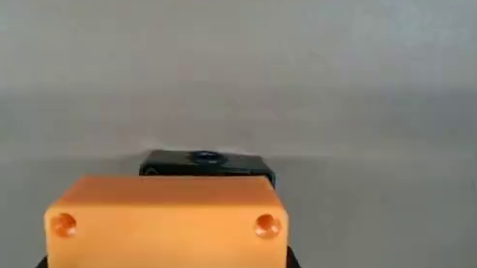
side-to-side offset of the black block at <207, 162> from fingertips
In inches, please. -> right by 0.6 inches
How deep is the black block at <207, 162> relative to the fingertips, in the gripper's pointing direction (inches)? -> approximately 1.9 inches
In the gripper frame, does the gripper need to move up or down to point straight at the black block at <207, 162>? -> up
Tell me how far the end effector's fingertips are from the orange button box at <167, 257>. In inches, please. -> approximately 1.6 inches
